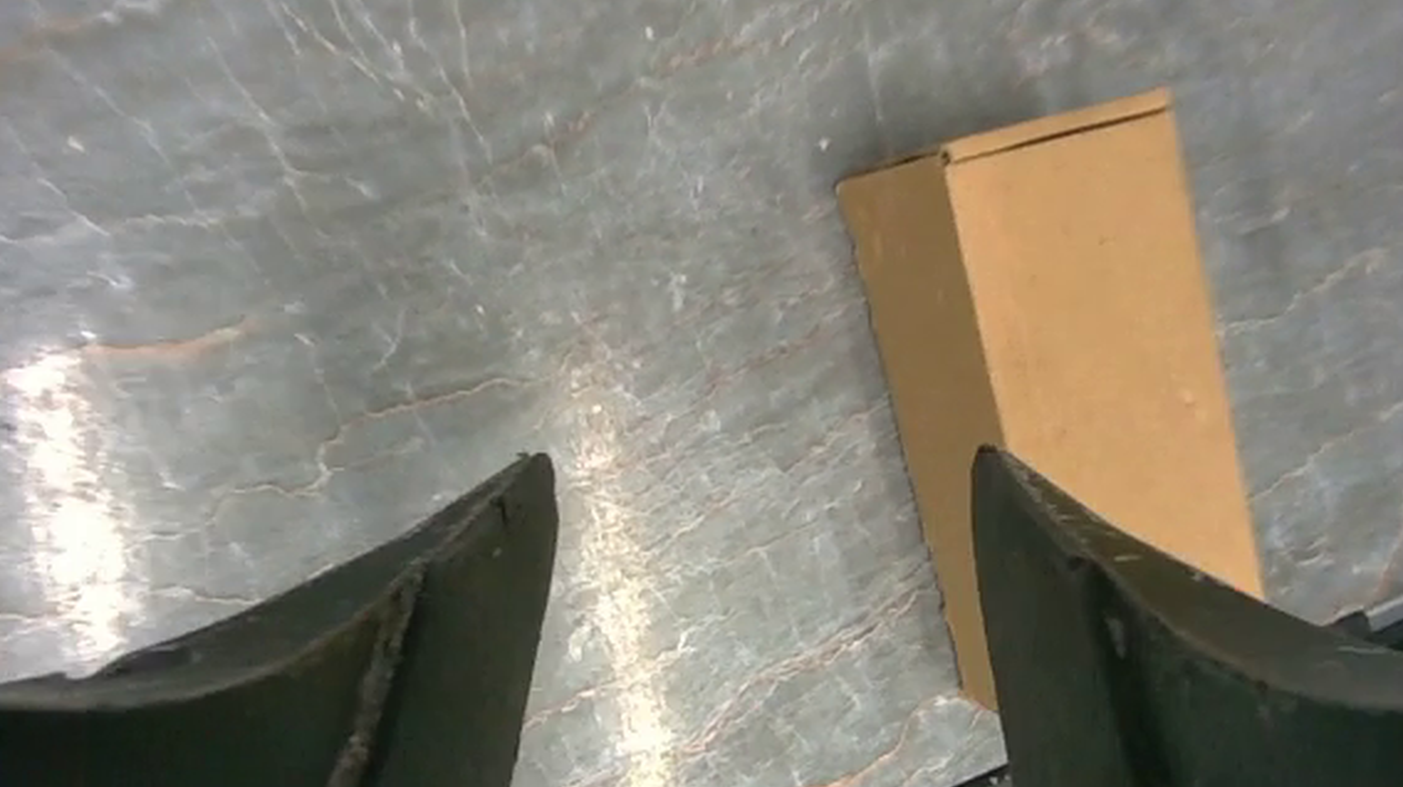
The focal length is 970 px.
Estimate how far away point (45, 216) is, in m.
0.21
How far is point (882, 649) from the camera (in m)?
0.31
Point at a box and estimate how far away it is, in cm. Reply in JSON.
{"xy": [1033, 268], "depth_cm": 27.4}
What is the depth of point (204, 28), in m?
0.23
